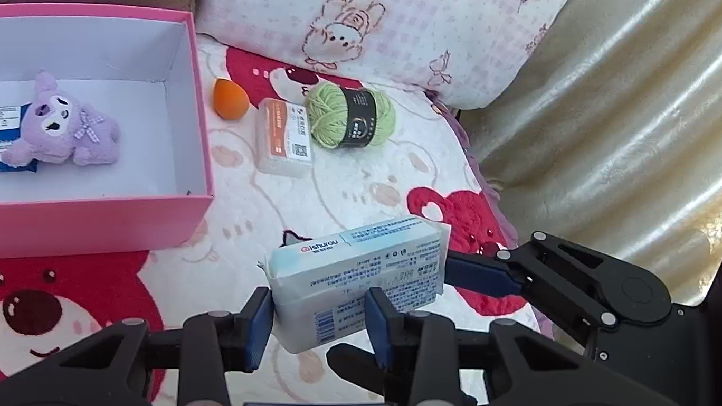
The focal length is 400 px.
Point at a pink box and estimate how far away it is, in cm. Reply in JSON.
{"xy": [127, 60], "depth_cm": 36.8}
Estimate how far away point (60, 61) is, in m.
0.331
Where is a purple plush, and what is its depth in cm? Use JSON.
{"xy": [59, 127], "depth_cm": 29.5}
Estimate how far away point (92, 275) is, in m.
0.299
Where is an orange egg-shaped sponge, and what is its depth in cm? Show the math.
Location: (229, 98)
Edges: (231, 81), (231, 120)
Size in pixels = 120 - 81 = 39 px
True size ≈ 4.5 cm
Distance = focal length * true size / size in pixels = 400 * 4.5 / 39 = 46.2 cm
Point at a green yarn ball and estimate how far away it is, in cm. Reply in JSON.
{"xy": [326, 101], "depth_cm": 46.0}
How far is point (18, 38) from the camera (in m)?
0.277
